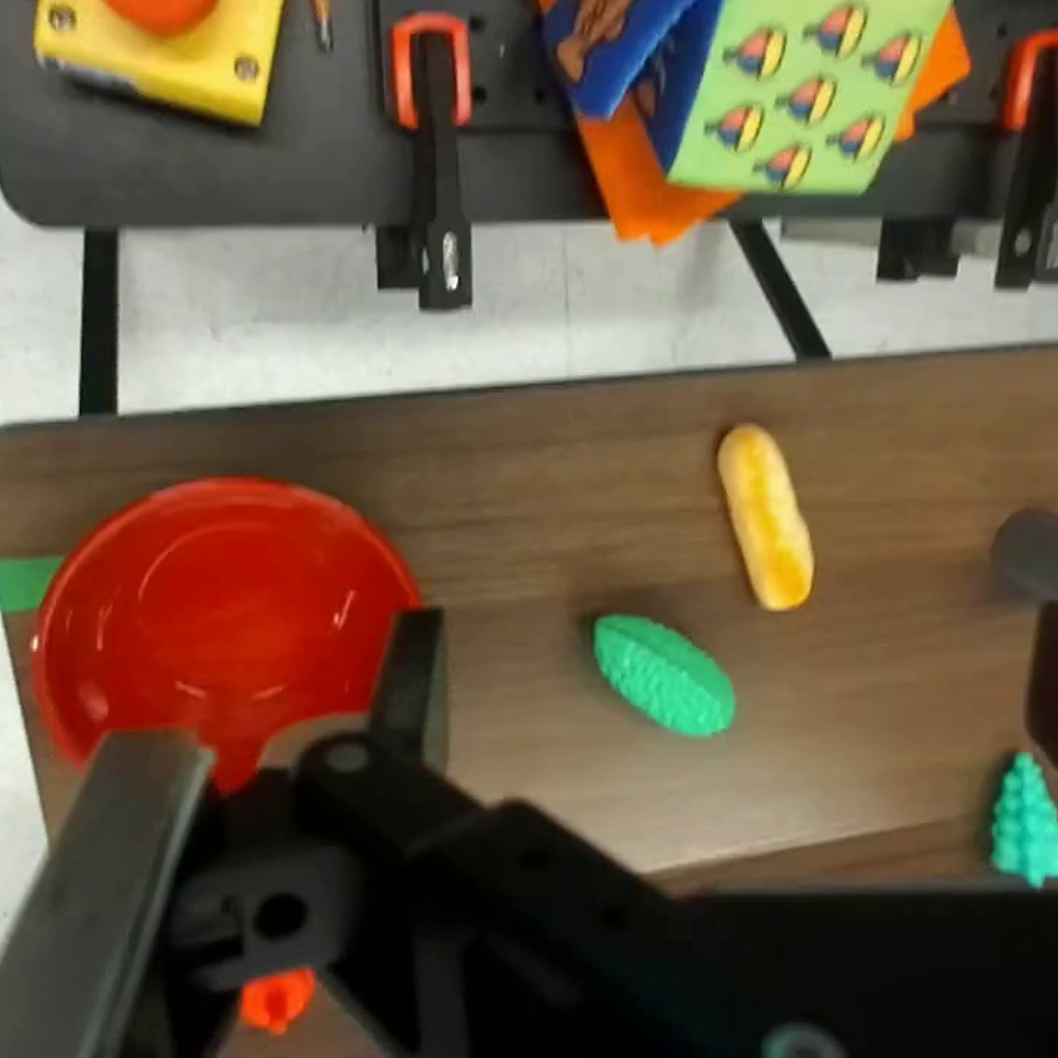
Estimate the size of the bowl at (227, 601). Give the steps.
Actual size: about 15.3 cm
Opposite edges: (50, 729), (374, 529)
Apparent size = sqrt((374 - 50)^2 + (729 - 529)^2) = 381 px
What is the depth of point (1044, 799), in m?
0.63
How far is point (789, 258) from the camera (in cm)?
121.7
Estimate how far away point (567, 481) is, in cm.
51.1
